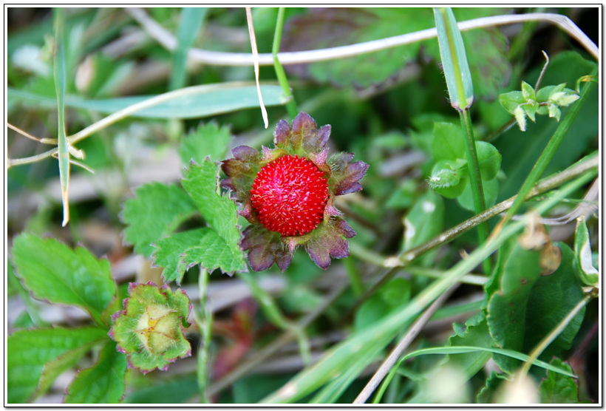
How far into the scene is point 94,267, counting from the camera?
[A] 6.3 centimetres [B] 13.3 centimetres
[B] 13.3 centimetres
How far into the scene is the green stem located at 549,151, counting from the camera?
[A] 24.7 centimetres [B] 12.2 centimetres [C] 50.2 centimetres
[B] 12.2 centimetres
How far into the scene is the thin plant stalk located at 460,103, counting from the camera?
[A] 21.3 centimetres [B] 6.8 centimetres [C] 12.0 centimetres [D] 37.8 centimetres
[C] 12.0 centimetres
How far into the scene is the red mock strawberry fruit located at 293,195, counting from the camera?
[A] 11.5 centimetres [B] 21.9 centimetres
[A] 11.5 centimetres
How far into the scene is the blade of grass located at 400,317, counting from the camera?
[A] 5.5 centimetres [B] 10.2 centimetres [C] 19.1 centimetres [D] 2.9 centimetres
[B] 10.2 centimetres
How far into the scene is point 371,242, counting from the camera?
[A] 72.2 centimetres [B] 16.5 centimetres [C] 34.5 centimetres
[B] 16.5 centimetres
